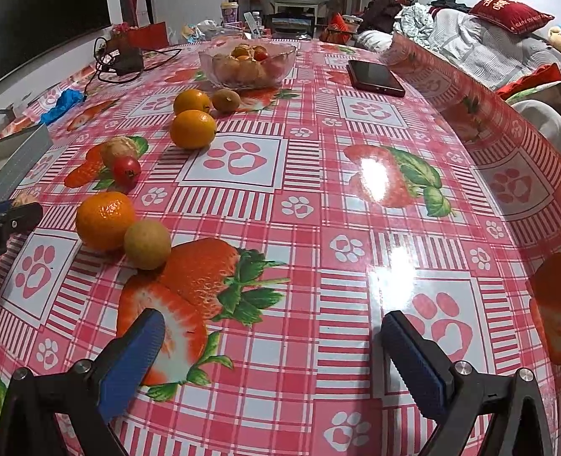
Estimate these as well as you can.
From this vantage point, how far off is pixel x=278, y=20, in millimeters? 779 millimeters
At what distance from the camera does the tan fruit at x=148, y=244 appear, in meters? 0.113 meters
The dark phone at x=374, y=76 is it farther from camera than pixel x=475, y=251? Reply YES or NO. YES
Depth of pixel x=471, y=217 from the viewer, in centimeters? 15.8 centimeters
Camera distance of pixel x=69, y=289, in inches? 4.4 inches
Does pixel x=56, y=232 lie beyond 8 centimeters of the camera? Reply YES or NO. YES
